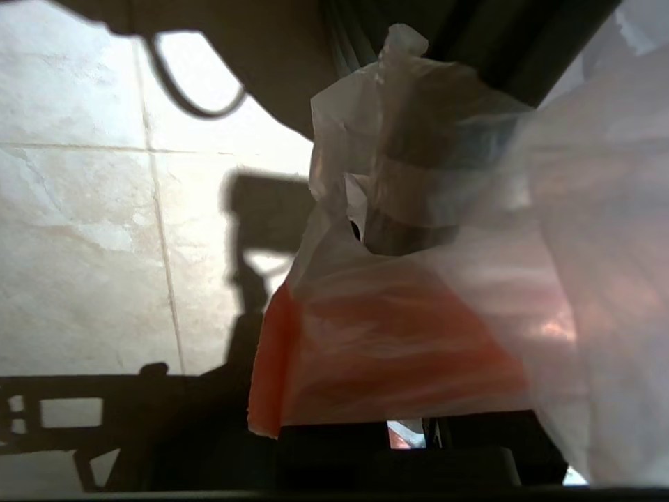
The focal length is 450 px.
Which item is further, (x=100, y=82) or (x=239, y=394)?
(x=239, y=394)

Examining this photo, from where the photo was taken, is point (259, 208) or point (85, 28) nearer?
point (85, 28)

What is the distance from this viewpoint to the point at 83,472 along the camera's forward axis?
68.3 cm

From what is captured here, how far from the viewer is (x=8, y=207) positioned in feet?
1.248

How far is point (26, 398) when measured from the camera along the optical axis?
551 millimetres

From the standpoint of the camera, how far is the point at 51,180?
1.211 ft

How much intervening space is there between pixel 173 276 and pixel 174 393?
0.209 m

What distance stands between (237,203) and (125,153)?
0.317 feet

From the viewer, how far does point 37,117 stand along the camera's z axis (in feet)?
1.104

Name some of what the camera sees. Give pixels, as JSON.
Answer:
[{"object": "orange handle", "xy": [387, 348]}]

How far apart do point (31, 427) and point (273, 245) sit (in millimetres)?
437

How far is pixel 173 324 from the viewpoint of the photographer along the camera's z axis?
49.6cm

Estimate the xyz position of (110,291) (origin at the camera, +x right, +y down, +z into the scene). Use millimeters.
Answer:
(-221, 39, 453)

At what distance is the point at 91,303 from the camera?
462 millimetres

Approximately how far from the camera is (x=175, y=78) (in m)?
0.331

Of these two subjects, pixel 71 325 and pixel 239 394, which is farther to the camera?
pixel 239 394

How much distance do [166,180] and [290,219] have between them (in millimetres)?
110

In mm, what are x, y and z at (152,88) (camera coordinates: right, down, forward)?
(-132, -118, 333)
